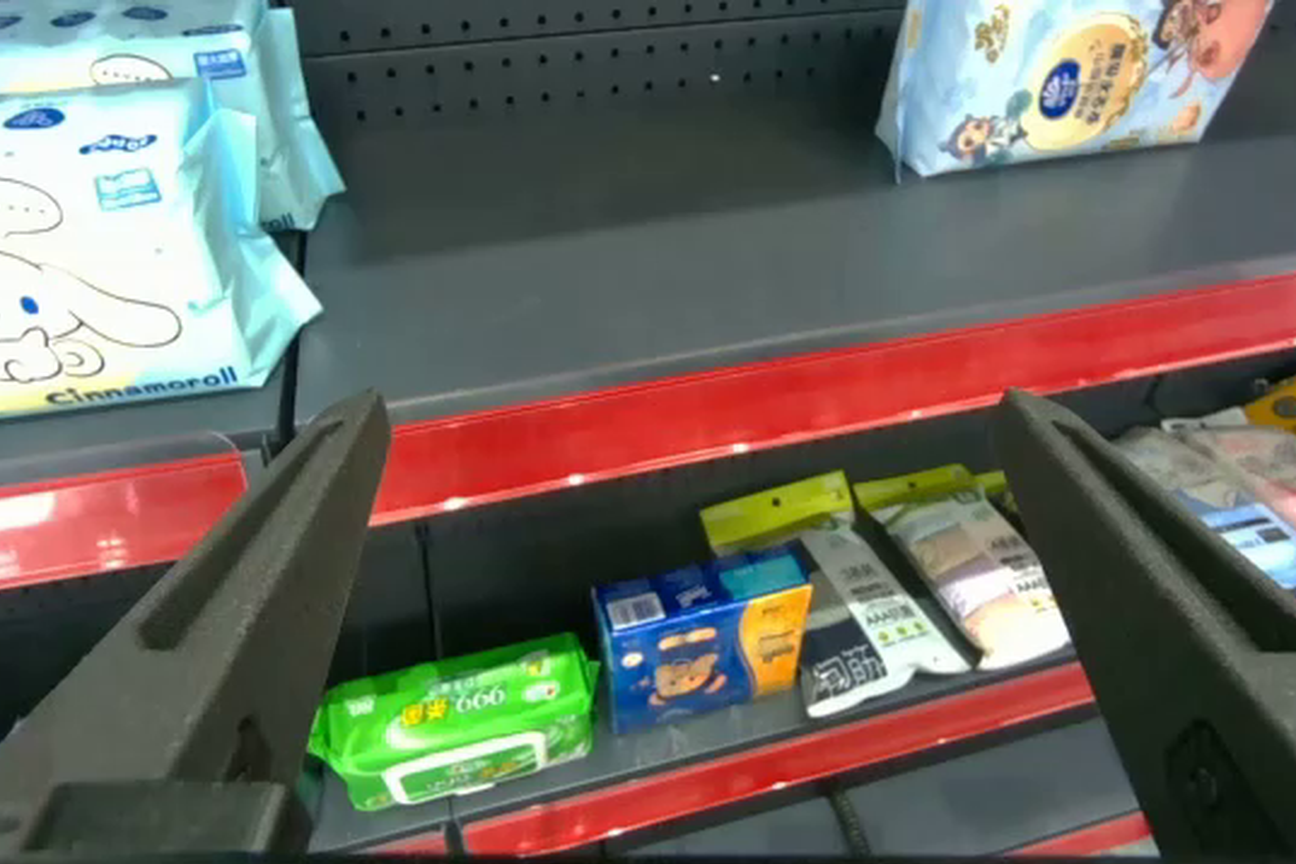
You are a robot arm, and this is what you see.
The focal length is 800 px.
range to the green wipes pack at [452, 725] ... 56.3 cm
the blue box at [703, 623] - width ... 15.7 cm
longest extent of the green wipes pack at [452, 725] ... 19.1 cm
